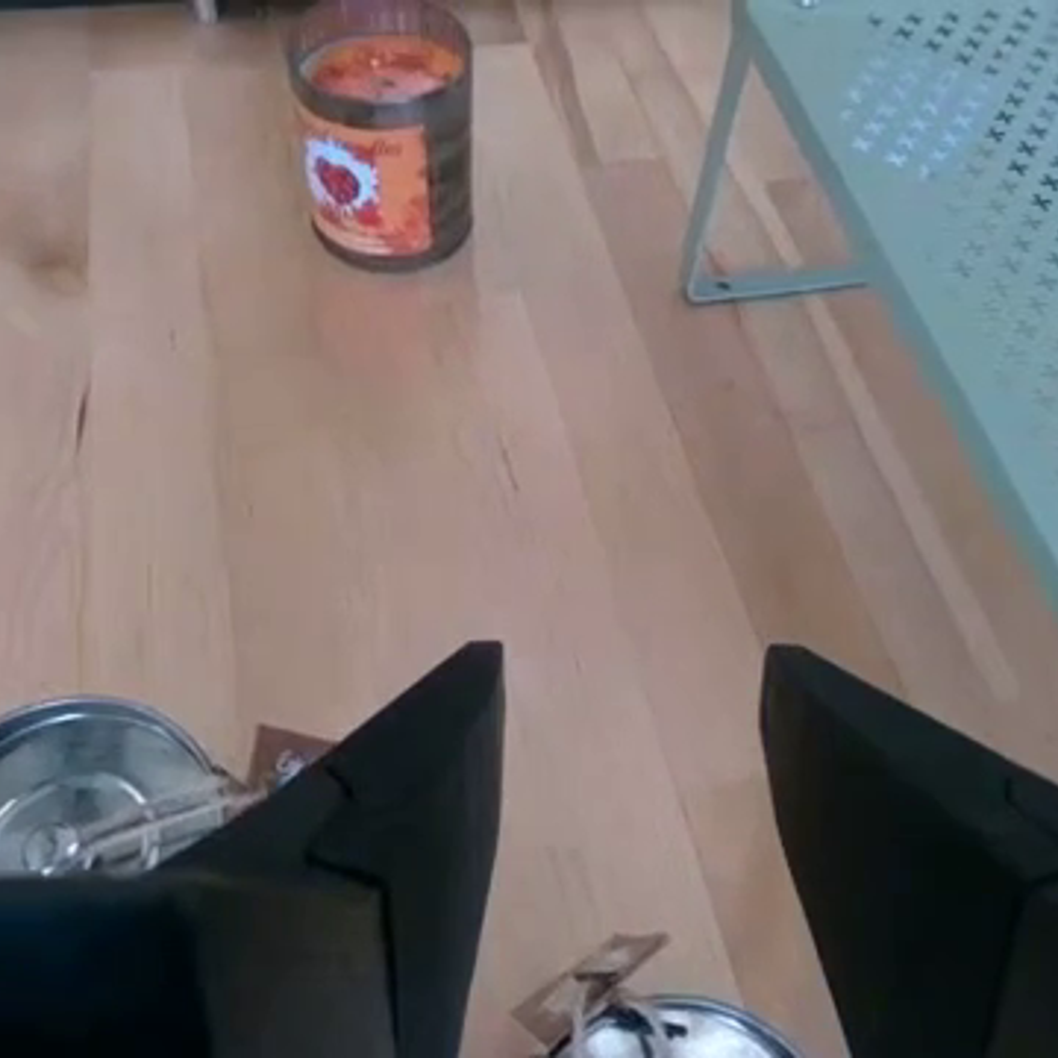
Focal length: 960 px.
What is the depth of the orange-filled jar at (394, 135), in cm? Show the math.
Actual span ≈ 6.7 cm
Edge pixels: (304, 135), (468, 135)
Apparent span = 468 - 304 = 164 px
Distance from the camera = focal length * actual span / apparent span = 960 * 6.7 / 164 = 39.2 cm
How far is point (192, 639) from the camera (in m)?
0.338
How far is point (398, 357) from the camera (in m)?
0.414
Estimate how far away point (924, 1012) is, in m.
0.071
